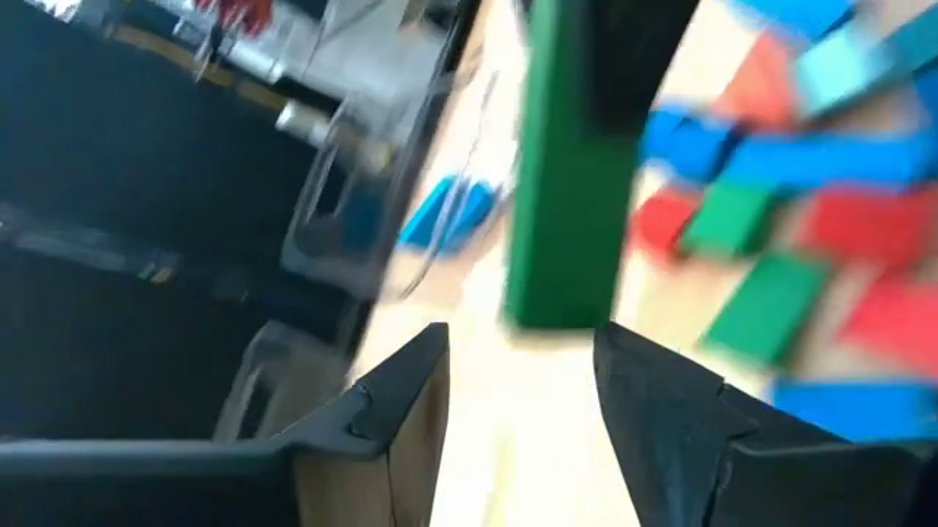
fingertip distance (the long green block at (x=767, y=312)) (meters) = 0.148
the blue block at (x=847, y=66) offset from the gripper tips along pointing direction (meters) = 0.128
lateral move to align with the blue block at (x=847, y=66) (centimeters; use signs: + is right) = +15.4
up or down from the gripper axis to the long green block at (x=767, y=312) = down
